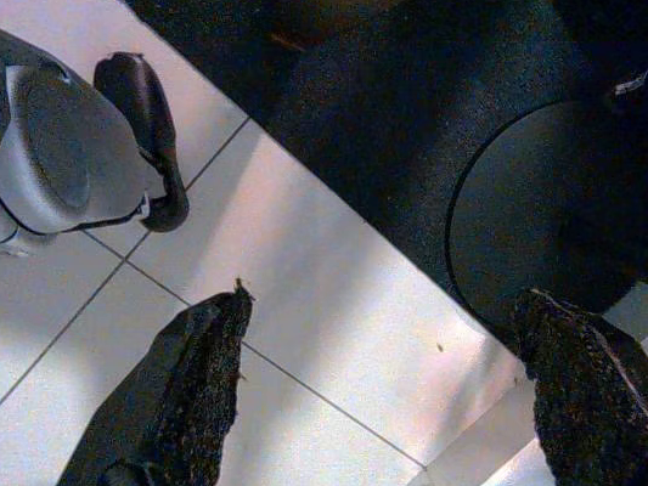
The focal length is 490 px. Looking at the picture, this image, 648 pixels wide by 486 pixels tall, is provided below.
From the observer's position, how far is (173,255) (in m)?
0.65

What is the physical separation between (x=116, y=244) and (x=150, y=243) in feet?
0.14

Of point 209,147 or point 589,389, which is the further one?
point 209,147

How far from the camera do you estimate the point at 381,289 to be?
2.326 feet

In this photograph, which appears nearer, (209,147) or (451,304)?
(209,147)

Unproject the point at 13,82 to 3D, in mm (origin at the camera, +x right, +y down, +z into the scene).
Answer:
(-129, -67, 209)

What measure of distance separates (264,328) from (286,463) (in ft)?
0.77

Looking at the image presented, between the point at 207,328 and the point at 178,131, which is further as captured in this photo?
the point at 178,131

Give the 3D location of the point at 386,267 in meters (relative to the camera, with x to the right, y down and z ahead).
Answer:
(0.089, 0.036, 0.702)

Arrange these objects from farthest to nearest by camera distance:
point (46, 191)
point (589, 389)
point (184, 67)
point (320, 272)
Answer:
point (320, 272)
point (184, 67)
point (46, 191)
point (589, 389)

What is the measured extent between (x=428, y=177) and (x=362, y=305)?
0.20 metres

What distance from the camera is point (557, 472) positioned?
89 millimetres

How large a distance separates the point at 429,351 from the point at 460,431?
0.17m

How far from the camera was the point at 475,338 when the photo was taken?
0.76 meters

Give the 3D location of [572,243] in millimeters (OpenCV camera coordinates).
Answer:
(361, 1, 705)

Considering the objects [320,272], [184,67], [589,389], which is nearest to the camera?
[589,389]

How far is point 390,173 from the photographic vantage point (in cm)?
65.5

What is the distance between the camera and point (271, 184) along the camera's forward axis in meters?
0.64

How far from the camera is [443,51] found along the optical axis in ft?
2.05

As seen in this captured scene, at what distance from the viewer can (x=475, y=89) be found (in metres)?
0.64

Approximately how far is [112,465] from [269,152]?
23.12 inches

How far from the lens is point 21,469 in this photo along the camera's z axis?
69.0 centimetres

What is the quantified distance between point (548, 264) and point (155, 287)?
1.836ft
